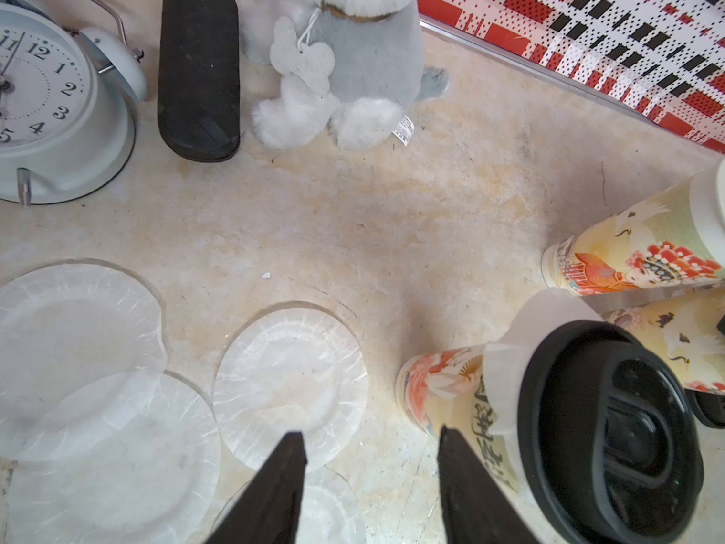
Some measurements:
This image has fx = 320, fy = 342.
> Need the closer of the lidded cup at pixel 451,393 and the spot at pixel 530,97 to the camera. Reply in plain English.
Looking at the lidded cup at pixel 451,393 and the spot at pixel 530,97, the camera sits closer to the lidded cup at pixel 451,393.
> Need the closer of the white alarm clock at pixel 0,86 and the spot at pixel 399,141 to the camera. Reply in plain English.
Looking at the white alarm clock at pixel 0,86 and the spot at pixel 399,141, the camera sits closer to the white alarm clock at pixel 0,86.
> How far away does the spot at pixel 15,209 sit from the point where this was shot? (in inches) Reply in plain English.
The distance between the lens and the spot at pixel 15,209 is 9 inches.
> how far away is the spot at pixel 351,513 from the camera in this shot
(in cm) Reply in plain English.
The estimated depth of the spot at pixel 351,513 from the camera is 26 centimetres.
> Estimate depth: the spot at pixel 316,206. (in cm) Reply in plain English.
The spot at pixel 316,206 is at a depth of 31 centimetres.
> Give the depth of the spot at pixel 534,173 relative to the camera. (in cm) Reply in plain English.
The depth of the spot at pixel 534,173 is 40 centimetres.
